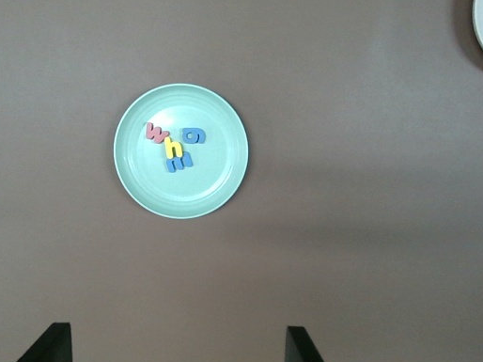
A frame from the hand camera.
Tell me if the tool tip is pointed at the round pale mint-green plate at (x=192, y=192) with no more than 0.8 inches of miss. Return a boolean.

false

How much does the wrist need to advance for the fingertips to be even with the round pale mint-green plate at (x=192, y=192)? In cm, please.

Something like 41.2 centimeters.

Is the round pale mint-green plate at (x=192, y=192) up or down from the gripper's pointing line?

Shift up.

